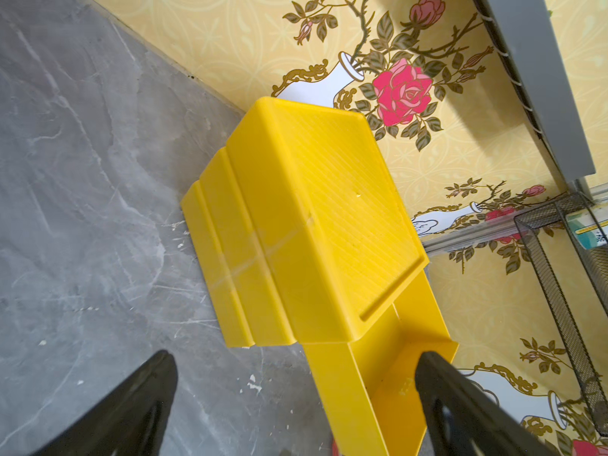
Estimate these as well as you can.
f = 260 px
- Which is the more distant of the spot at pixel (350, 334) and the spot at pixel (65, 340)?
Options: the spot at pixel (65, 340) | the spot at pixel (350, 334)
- the spot at pixel (65, 340)
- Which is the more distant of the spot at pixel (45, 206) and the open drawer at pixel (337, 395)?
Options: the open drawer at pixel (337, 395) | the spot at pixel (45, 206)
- the spot at pixel (45, 206)
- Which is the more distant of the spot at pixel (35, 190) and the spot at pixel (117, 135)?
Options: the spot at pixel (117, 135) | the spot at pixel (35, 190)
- the spot at pixel (117, 135)
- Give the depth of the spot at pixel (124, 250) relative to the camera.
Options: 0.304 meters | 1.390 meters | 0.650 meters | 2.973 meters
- 0.304 meters
